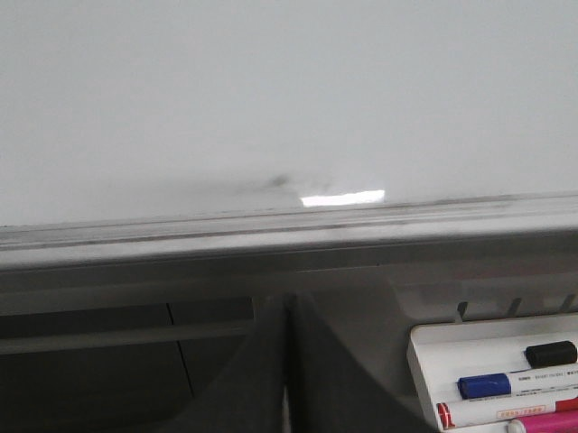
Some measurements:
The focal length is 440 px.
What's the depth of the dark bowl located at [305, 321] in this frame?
I don't see any dark bowl in this image.
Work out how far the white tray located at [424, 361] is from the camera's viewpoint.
326 millimeters.
